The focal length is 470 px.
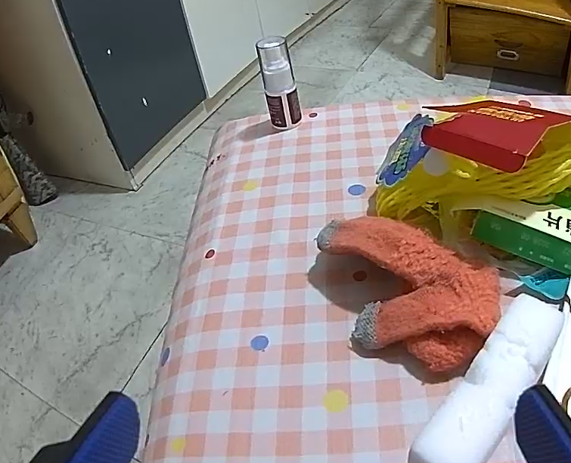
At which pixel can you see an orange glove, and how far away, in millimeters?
(419, 296), 266 millimeters

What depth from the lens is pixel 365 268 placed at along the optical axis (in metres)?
0.331

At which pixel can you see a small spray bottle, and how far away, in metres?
(279, 84), 0.460 metres

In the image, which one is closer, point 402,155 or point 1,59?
point 402,155

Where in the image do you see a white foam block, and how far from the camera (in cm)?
(487,402), 17.5 cm

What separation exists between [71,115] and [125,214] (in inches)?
11.94

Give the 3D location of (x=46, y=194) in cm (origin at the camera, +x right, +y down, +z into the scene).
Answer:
(-72.1, -12.2, 127.3)

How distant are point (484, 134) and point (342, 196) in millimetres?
157

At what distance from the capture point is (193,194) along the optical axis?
1.169 meters

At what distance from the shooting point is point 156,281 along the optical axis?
3.187 feet

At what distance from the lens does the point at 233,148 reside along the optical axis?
1.601ft

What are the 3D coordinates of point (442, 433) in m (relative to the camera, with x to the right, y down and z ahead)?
(0.063, 0.082, 0.169)

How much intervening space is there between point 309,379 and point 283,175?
8.34 inches

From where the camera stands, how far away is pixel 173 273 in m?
0.978

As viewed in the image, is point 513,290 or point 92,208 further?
point 92,208

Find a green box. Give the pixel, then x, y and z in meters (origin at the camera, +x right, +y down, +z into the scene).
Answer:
(570,243), at (0.188, 0.005, 0.268)

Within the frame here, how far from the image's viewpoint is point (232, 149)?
0.488 meters

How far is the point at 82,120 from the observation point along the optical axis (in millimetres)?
1094

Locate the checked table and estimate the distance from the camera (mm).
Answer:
(275, 439), 250 mm

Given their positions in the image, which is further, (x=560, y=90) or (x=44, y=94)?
(x=560, y=90)

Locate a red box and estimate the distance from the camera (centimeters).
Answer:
(494, 134), 25.3 centimeters

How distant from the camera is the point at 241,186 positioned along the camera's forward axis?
430 millimetres

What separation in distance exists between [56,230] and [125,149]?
0.298 metres
